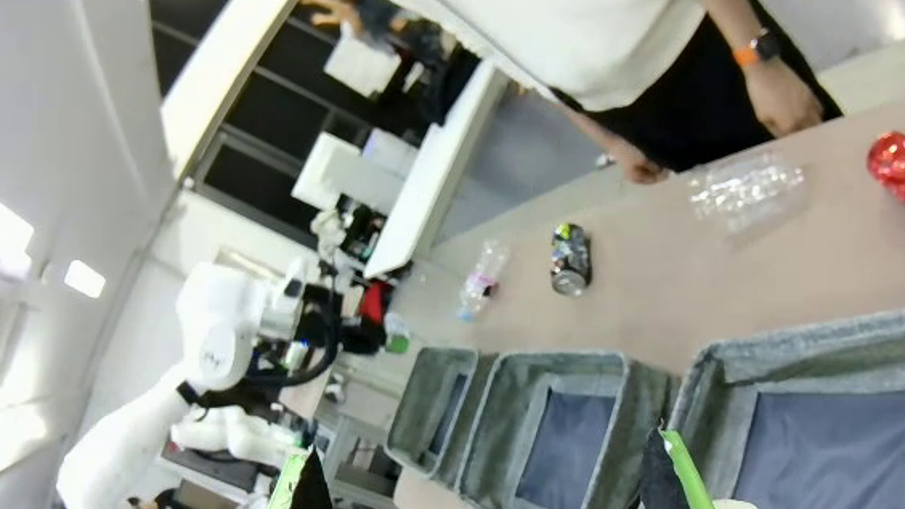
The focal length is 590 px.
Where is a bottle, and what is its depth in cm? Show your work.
Location: (480, 286)
Opposite edges: (464, 320), (500, 243)
Apparent size = √((500 − 464)² + (320 − 243)²) = 85 px
True size ≈ 17.1 cm
Depth = focal length × true size ÷ apparent size = 590 × 17.1 ÷ 85 = 118.7 cm
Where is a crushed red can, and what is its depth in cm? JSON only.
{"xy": [897, 162], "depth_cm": 39.3}
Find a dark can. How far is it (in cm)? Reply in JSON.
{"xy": [570, 243], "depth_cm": 89.3}
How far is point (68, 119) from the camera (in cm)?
269.4
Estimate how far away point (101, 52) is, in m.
2.73
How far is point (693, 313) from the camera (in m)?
0.63
